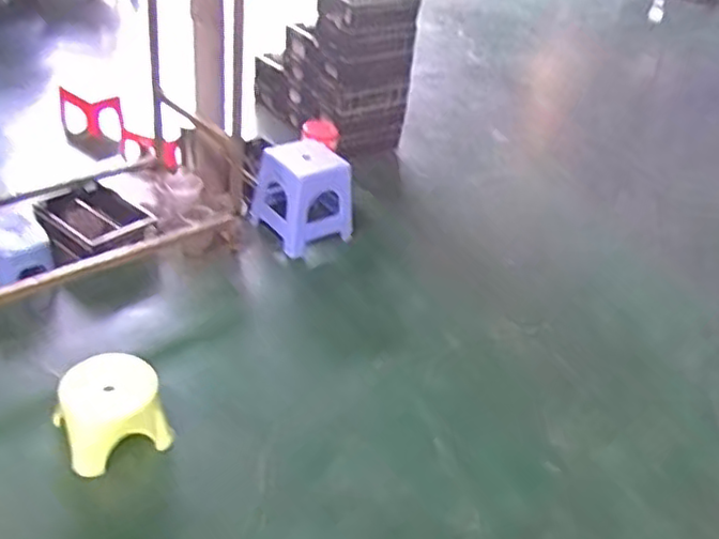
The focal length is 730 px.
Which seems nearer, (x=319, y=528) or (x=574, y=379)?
(x=319, y=528)

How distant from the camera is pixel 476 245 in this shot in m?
2.624

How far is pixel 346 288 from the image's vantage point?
7.984 feet

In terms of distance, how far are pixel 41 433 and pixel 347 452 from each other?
28.89 inches

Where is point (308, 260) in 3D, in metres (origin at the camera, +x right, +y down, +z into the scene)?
(-0.173, -0.031, 2.477)

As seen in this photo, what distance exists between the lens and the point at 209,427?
1809 millimetres

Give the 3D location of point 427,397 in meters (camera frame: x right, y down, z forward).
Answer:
(0.188, 0.353, 2.010)

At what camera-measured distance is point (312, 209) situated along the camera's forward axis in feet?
8.154

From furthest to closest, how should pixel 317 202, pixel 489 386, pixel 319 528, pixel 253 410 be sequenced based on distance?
1. pixel 317 202
2. pixel 489 386
3. pixel 253 410
4. pixel 319 528

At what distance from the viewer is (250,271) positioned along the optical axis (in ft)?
7.866

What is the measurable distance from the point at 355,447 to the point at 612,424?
70.3 cm

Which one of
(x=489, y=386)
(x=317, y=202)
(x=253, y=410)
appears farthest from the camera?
(x=317, y=202)

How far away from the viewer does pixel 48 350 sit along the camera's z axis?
1.987 meters

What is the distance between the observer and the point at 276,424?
6.118 feet

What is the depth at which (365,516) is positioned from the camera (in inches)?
66.58

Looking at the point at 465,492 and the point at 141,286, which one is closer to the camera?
the point at 465,492

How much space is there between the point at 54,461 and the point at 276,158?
1.196 meters

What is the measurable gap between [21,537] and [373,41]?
2039 millimetres

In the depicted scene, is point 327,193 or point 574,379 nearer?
point 574,379

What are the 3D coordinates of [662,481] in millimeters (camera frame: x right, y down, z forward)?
(761, 533, 1824)

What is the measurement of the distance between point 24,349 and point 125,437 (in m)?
0.491

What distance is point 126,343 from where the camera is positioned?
6.917 ft

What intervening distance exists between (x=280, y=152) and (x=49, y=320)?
90.9cm
